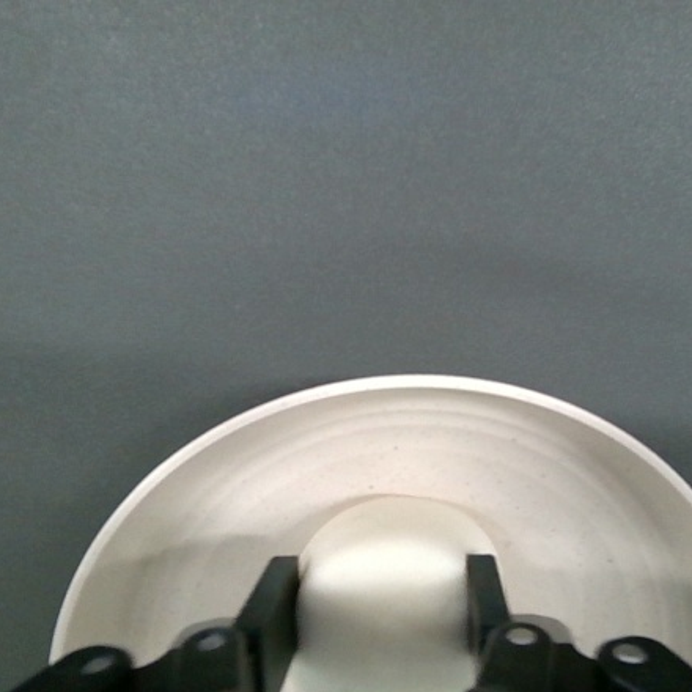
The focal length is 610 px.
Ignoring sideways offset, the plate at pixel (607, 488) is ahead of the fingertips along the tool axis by 0.011 m.
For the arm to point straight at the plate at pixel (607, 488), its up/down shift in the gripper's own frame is 0.032 m up.
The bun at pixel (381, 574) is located 0.024 m from the end effector's fingertips.
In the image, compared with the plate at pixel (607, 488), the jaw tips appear lower.
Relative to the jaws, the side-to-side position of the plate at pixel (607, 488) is 0.063 m right.
